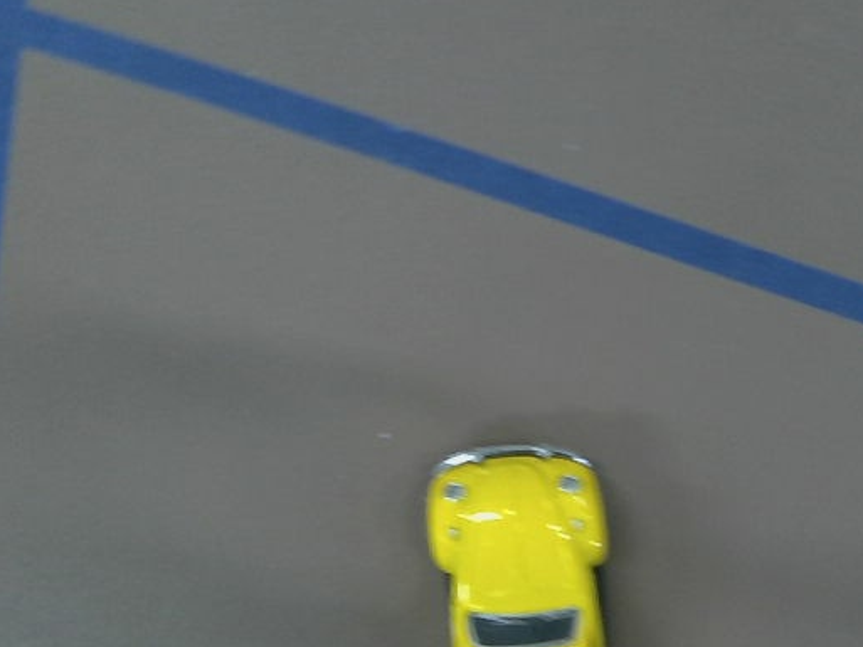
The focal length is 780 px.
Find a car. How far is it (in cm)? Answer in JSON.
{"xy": [517, 531], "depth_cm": 20.6}
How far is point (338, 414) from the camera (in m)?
0.224
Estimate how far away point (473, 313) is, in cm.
21.5
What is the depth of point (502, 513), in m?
0.206
